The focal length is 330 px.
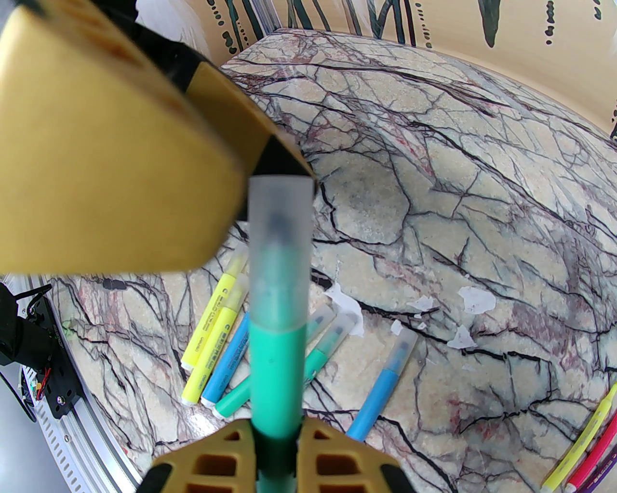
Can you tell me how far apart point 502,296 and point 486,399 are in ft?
0.29

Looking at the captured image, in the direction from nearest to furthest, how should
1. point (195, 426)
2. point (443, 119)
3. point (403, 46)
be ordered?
point (195, 426) → point (443, 119) → point (403, 46)

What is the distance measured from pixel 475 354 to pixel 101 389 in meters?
0.37

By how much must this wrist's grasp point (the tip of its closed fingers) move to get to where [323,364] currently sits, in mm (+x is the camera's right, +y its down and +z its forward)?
(33, 41, 152)

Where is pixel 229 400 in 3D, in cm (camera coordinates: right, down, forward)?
(-3.9, 12.3, 24.2)

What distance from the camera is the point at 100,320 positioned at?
346 millimetres

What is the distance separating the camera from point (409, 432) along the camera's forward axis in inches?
7.81

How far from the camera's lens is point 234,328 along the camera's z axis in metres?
0.29

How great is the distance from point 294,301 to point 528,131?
411mm

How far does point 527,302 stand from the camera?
210 mm

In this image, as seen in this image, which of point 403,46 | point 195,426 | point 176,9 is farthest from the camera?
point 176,9

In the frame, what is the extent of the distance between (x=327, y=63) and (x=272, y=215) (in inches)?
19.92

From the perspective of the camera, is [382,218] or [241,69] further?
[241,69]

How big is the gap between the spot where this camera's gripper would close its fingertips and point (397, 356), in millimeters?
162

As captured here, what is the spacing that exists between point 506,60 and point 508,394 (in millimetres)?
484

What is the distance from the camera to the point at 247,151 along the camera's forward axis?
0.10 m

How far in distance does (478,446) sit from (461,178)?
0.837 feet

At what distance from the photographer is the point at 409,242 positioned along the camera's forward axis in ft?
0.91

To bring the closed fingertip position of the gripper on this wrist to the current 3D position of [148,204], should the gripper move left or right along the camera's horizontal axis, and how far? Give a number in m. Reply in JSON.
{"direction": "left", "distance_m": 0.017}

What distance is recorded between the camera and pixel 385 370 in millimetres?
221

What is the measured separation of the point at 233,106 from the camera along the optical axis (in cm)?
9.8

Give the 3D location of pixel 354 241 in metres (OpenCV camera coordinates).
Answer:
(0.071, -0.007, 0.294)

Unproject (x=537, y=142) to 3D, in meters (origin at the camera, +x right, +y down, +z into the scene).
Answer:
(0.321, -0.132, 0.276)

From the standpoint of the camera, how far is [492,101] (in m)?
0.33

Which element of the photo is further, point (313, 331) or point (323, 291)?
point (323, 291)

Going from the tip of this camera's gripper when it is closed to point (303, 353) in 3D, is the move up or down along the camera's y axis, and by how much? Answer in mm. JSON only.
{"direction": "up", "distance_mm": 23}

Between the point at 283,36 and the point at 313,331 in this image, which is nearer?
the point at 313,331
